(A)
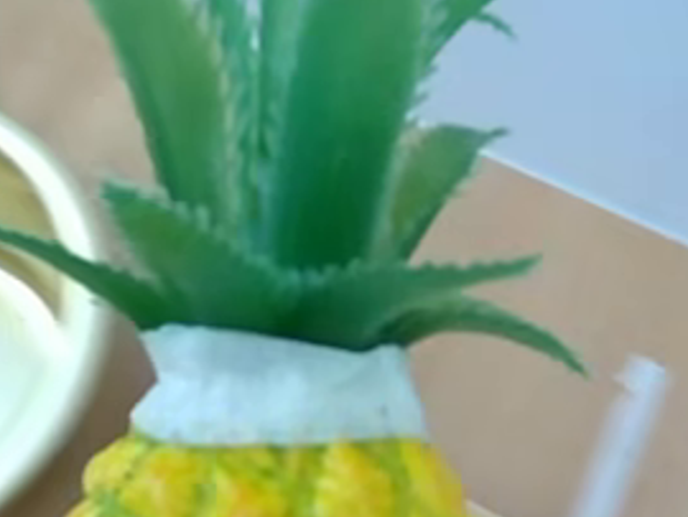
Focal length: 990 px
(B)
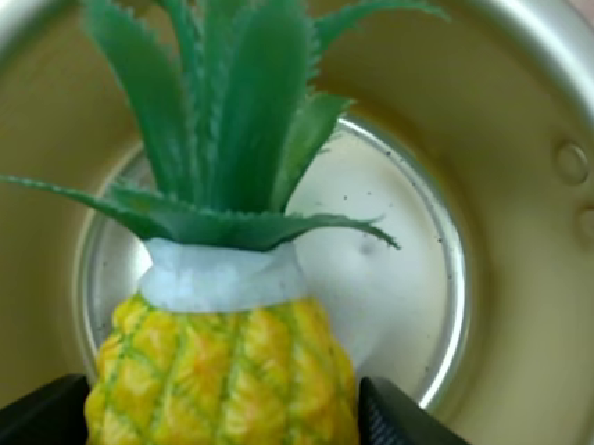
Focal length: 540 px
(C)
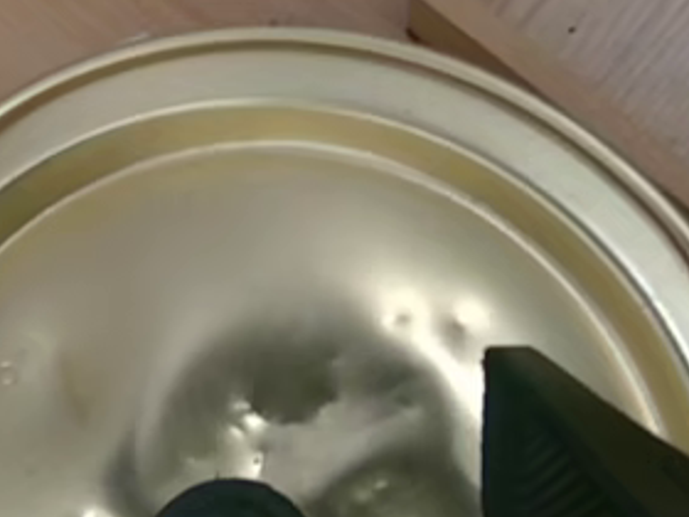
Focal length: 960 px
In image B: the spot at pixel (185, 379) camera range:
0.088 meters.
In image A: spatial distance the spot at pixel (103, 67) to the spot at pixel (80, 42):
0.016 meters.
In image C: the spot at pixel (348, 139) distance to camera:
0.160 meters.
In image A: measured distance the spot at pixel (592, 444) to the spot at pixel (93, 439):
0.174 meters.
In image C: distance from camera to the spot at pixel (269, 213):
0.159 meters.
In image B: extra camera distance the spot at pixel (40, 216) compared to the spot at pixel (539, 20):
0.036 meters.
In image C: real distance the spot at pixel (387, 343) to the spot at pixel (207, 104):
0.049 meters.
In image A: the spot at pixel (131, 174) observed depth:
0.393 meters.
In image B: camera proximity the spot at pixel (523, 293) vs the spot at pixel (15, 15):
The spot at pixel (15, 15).
